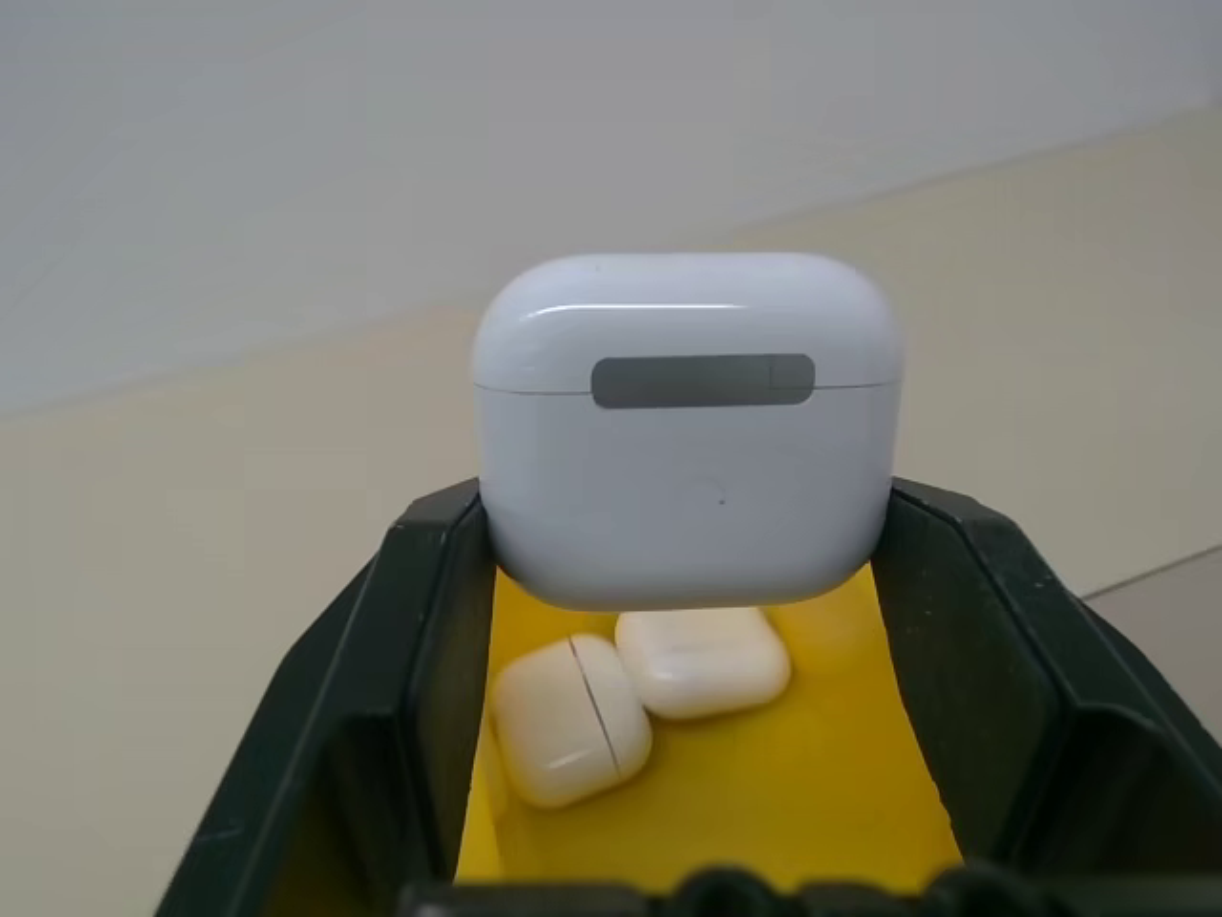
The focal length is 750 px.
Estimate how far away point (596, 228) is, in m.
0.506
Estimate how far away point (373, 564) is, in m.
0.075
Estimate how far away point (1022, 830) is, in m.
0.065
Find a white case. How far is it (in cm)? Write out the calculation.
Location: (690, 432)
Edges: (478, 431), (894, 431)
Size in the image = 894 - 478 = 416 px
True size: about 4.7 cm
Depth = focal length * true size / size in the image = 750 * 4.7 / 416 = 8.5 cm
